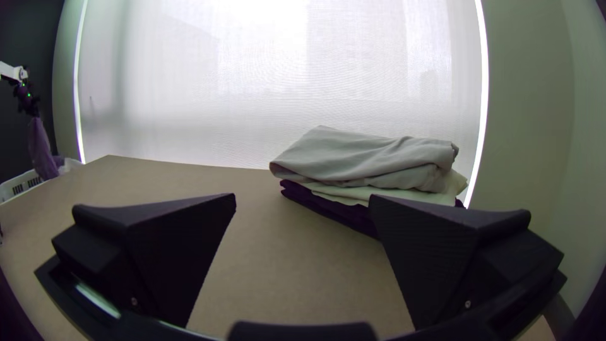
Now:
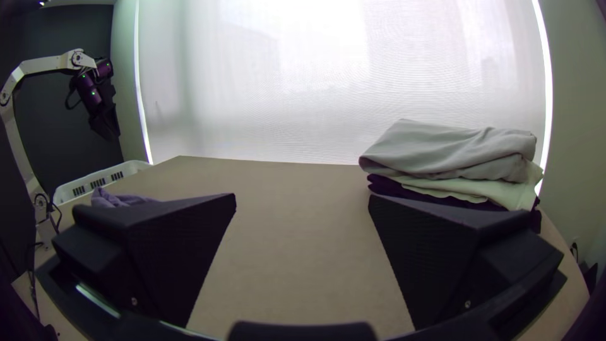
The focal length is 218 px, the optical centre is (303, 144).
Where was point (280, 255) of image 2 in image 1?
hidden
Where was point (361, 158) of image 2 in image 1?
[271, 164]
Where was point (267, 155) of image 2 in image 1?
[190, 158]
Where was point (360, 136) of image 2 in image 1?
[279, 141]
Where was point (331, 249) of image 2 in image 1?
[238, 253]
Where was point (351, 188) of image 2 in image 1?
[266, 193]
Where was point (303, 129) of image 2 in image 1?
[224, 133]
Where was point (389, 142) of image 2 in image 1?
[300, 148]
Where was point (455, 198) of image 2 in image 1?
[363, 206]
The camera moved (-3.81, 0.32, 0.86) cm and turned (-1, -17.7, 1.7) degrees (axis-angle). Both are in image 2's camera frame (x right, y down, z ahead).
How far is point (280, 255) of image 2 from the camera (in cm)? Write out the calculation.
Same point in image 1: hidden, so can't triangulate
Estimated depth ≈ 26.5 cm
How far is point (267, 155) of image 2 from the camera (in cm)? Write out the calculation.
Same point in image 1: (190, 158)
Lens distortion: too large to triangulate
Estimated depth ≈ 74.7 cm
